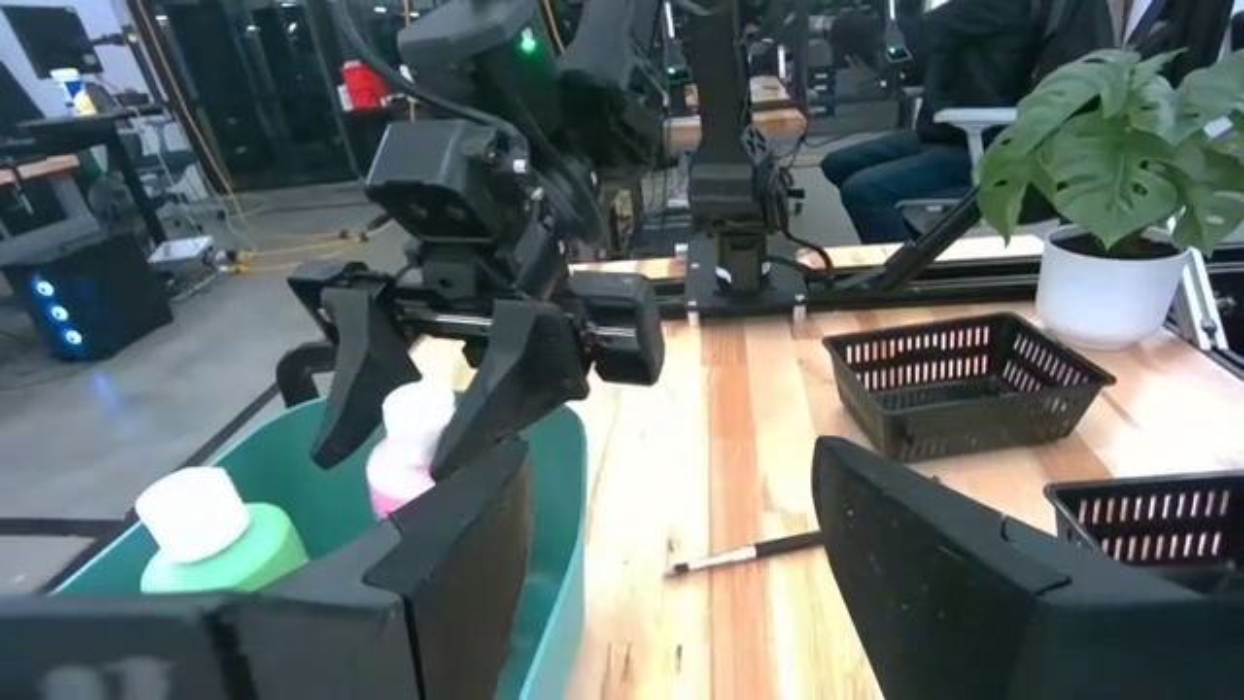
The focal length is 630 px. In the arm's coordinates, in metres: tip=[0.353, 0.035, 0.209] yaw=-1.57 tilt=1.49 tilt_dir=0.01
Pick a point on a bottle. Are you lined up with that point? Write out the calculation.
Bottle: pixel (226, 541)
Going straight down, the gripper lands: below the image
Gap right in the image: about -0.160 m
Gap up in the image: about 0.078 m
Image right, in the arm's axes = (cos(yaw), sin(yaw)) = (cos(-1.57), sin(-1.57)) = (0.001, -1.000)
Image up, in the arm's axes = (-sin(yaw), cos(yaw)) = (1.000, 0.001)
Move = gap right * image right + gap up * image up = -0.160 * (0.001, -1.000) + 0.078 * (1.000, 0.001) = (0.078, 0.160) m
Target = tip + move = (0.353, 0.035) + (0.078, 0.160) = (0.431, 0.195) m
Distance to move = sqrt(0.078^2 + 0.160^2) = 0.178 m
Lined up (within 0.02 m)? 0.178 >= 0.02, so no
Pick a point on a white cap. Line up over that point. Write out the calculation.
White cap: pixel (191, 508)
Going straight down, the gripper lands: below the image
Gap right in the image: about -0.165 m
Gap up in the image: about 0.077 m
Image right, in the arm's axes = (cos(yaw), sin(yaw)) = (cos(-1.57), sin(-1.57)) = (0.001, -1.000)
Image up, in the arm's axes = (-sin(yaw), cos(yaw)) = (1.000, 0.001)
Move = gap right * image right + gap up * image up = -0.165 * (0.001, -1.000) + 0.077 * (1.000, 0.001) = (0.077, 0.165) m
Target = tip + move = (0.353, 0.035) + (0.077, 0.165) = (0.430, 0.200) m
Distance to move = sqrt(0.077^2 + 0.165^2) = 0.182 m
Lined up before moving (within 0.02 m)? 0.182 >= 0.02, so no
